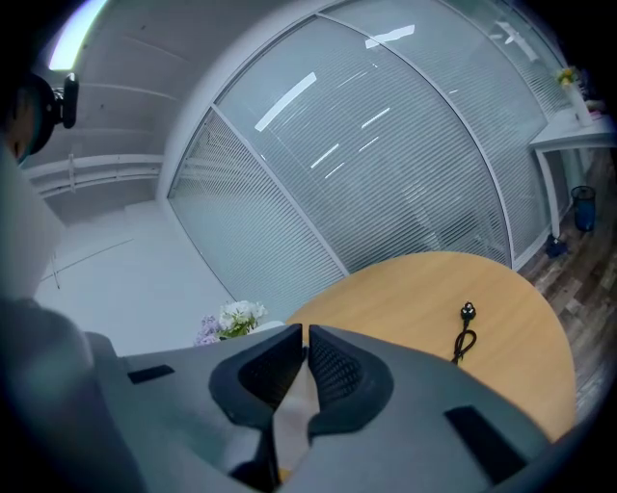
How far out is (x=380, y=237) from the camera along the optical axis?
28.66 inches

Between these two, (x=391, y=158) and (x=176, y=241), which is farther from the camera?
(x=176, y=241)

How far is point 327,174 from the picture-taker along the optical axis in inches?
27.77

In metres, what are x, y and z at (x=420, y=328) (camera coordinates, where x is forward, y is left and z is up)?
(0.248, -0.246, -0.178)

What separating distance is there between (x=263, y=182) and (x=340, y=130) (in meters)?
0.517

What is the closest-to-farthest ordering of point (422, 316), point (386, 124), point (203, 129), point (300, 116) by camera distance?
1. point (422, 316)
2. point (386, 124)
3. point (300, 116)
4. point (203, 129)

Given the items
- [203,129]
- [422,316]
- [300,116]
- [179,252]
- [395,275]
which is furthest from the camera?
[179,252]

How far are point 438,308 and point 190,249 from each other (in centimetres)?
167.8

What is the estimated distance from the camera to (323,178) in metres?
0.718

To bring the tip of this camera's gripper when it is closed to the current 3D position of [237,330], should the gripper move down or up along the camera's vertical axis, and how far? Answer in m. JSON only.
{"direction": "down", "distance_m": 0.137}

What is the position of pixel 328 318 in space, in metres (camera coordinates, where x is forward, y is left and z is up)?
(0.538, -0.077, -0.278)

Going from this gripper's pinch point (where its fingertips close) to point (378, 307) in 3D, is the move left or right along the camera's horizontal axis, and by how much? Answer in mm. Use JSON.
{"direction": "right", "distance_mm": 222}

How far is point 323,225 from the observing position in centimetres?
80.0

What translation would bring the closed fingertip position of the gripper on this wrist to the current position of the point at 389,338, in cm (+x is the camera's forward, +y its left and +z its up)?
(17.7, -19.8, -16.0)

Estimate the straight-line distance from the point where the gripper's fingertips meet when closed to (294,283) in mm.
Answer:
899

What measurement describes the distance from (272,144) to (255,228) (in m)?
0.528

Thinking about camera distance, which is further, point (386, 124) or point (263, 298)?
point (263, 298)

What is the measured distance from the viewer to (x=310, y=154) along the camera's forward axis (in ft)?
2.273

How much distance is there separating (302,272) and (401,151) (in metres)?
0.878

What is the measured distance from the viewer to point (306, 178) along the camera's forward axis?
74.3 centimetres

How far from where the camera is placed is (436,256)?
1.338 feet

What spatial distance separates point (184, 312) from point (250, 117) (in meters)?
1.538

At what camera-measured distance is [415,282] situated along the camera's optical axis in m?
0.386

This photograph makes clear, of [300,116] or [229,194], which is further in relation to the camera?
[229,194]

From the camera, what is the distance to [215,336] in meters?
0.263

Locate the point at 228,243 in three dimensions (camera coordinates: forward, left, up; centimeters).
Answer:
(103.4, 62.0, 3.6)

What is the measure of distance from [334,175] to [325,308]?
0.651m
